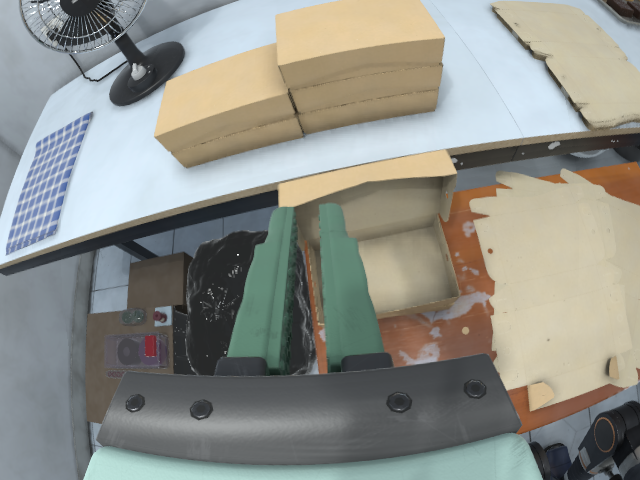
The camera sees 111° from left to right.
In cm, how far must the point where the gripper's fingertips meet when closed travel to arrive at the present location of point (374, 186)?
22.5

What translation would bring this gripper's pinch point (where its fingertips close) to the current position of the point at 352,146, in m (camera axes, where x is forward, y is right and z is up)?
(0.254, 0.049, 0.113)

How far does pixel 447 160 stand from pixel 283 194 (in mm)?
178

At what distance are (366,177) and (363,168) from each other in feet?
0.04

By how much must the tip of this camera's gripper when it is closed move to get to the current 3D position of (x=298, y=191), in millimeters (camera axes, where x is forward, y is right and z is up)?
(176, -16, 41)

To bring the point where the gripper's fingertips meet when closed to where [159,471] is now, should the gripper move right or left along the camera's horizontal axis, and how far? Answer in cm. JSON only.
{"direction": "left", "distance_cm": 2.1}

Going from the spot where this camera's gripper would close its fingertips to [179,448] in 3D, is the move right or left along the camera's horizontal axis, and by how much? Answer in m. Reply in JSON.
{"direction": "left", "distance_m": 0.019}

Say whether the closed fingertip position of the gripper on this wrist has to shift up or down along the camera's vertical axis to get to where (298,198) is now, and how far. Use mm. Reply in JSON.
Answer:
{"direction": "up", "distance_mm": 33}

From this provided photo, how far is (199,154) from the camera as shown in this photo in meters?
0.44

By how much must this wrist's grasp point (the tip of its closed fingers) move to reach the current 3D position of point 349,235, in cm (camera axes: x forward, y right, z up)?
(29.3, 4.7, -0.4)

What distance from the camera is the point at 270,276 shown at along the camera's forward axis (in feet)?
0.36

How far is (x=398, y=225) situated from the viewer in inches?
17.79

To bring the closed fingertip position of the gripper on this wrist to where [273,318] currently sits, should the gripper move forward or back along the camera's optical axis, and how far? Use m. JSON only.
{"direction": "back", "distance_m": 0.076}

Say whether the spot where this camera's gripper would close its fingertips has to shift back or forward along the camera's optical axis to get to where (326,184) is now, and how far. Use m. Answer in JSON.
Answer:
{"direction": "forward", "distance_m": 0.173}

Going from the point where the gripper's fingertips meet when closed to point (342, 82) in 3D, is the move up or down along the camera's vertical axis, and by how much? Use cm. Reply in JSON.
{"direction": "up", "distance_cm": 17.6}

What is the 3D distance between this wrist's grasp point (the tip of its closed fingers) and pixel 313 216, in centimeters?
24.5

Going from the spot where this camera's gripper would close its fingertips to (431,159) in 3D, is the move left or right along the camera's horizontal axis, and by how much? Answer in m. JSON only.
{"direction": "right", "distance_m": 0.124}

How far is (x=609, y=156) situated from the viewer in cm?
77.5

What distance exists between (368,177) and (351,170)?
0.070ft

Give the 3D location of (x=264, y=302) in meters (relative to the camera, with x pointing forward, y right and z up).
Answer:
(0.098, -0.017, -0.019)
